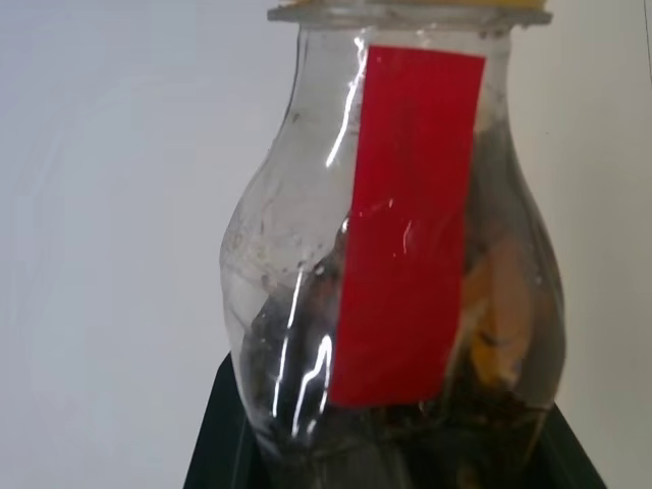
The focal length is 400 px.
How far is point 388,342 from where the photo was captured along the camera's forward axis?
0.253 feet

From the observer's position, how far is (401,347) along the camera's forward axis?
0.248 ft

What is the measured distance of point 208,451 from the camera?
0.200 feet

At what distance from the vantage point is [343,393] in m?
0.065

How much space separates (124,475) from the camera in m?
0.349

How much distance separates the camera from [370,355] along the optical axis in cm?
7.3

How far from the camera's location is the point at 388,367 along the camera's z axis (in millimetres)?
71

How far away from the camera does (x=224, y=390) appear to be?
0.224 feet
